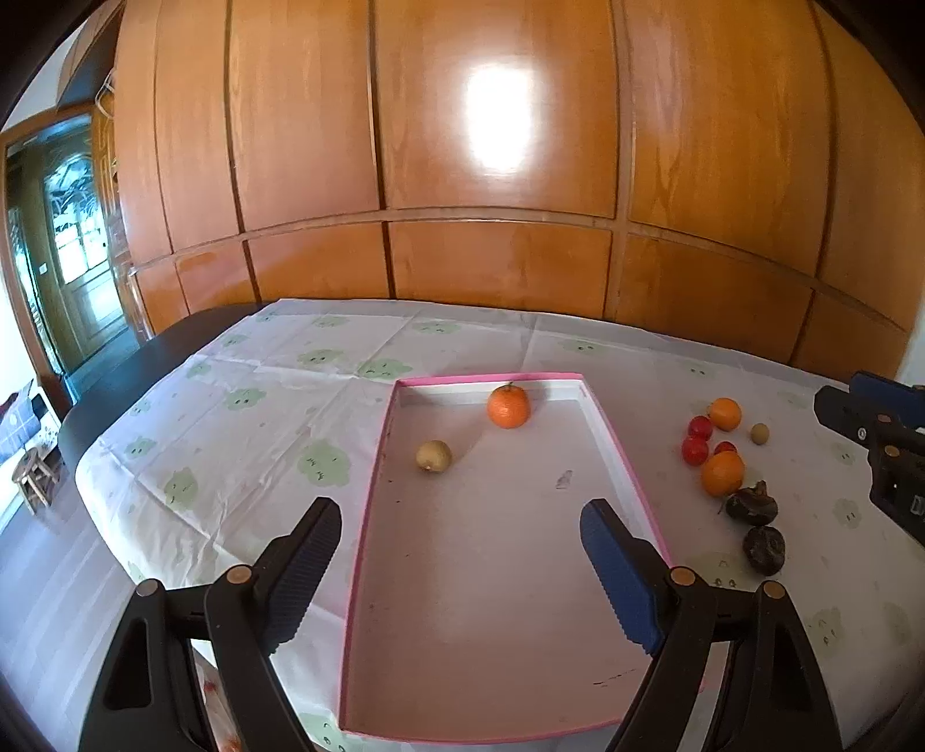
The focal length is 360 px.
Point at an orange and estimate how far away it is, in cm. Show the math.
Pixel: (509, 403)
Edge pixels: (501, 386), (515, 427)
Size in the image = √((515 − 501)² + (427 − 386)²) = 43 px
Real size ≈ 3.8 cm
Distance = focal length × real size ÷ size in the image = 360 × 3.8 ÷ 43 = 31.8 cm
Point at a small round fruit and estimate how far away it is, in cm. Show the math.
Pixel: (435, 455)
Edge pixels: (416, 453), (452, 458)
Size in the image = √((452 − 416)² + (458 − 453)²) = 36 px
Real size ≈ 2.8 cm
Distance = focal length × real size ÷ size in the image = 360 × 2.8 ÷ 36 = 28.0 cm
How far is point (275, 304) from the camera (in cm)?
65.9
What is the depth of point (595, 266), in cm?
48.9
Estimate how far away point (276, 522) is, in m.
0.244
